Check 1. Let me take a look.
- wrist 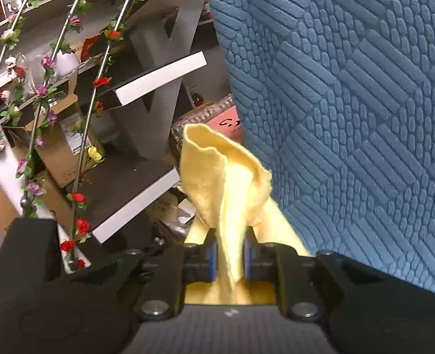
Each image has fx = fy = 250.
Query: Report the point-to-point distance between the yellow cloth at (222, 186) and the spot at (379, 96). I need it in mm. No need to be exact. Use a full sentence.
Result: The real-world distance between the yellow cloth at (222, 186) and the spot at (379, 96) is approximately 167 mm.
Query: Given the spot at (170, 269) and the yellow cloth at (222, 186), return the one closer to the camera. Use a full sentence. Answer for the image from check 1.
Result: For the spot at (170, 269) versus the yellow cloth at (222, 186), closer to the camera is the spot at (170, 269).
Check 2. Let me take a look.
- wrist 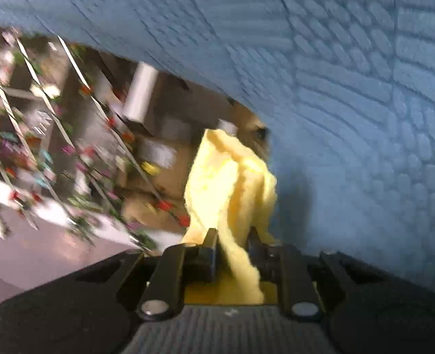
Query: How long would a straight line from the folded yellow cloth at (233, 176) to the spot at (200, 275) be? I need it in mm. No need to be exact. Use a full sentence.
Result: distance from the folded yellow cloth at (233, 176) to the spot at (200, 275) is roughly 55 mm
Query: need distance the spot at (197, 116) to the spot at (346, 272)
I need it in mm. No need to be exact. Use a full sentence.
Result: The spot at (197, 116) and the spot at (346, 272) sit about 876 mm from each other.
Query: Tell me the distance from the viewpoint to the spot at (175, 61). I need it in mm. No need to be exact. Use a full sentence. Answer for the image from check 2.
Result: The range from the camera to the spot at (175, 61) is 246 mm.
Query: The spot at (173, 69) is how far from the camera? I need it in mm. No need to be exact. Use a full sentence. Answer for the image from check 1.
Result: Relative to the camera, the spot at (173, 69) sits at a depth of 527 mm.
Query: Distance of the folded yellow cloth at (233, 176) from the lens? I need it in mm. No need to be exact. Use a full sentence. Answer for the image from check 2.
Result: As far as I can tell, the folded yellow cloth at (233, 176) is 125 mm from the camera.
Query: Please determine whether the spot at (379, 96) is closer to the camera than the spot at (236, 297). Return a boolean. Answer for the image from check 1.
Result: false
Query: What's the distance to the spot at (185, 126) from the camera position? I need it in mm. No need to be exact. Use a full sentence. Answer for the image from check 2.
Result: The range from the camera to the spot at (185, 126) is 971 mm.
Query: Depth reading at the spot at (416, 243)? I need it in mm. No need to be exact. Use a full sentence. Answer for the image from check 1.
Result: The distance between the camera and the spot at (416, 243) comes out to 193 mm.
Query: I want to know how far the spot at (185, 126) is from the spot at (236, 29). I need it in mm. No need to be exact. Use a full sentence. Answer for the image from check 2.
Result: The distance of the spot at (185, 126) from the spot at (236, 29) is about 836 mm.
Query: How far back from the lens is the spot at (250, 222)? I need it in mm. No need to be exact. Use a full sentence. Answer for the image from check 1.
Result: Measured from the camera, the spot at (250, 222) is 122 mm away.
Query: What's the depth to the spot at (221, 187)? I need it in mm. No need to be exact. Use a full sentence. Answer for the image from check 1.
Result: As far as I can tell, the spot at (221, 187) is 122 mm from the camera.
